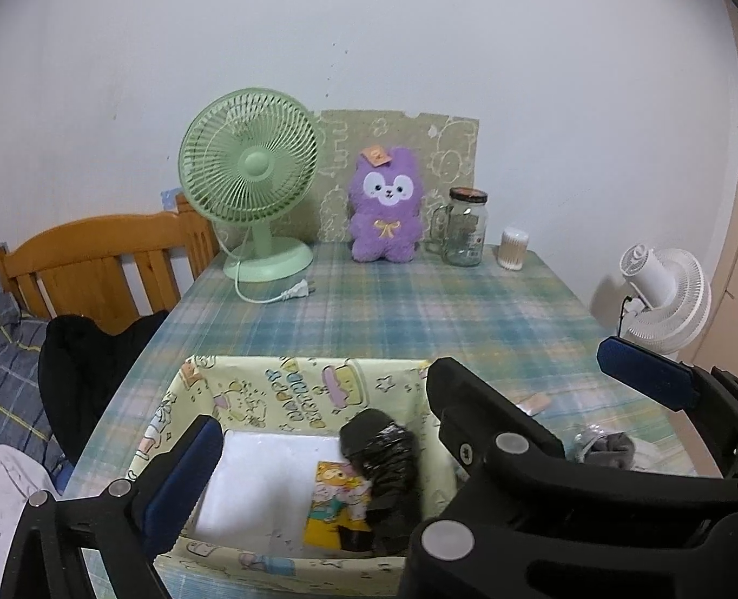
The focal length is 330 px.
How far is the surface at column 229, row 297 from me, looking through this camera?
approximately 0.513 m
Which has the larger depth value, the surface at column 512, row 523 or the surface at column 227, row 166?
the surface at column 227, row 166
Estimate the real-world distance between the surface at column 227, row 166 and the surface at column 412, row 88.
approximately 0.389 m
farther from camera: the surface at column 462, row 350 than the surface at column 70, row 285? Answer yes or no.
no
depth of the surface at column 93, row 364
approximately 0.596 m
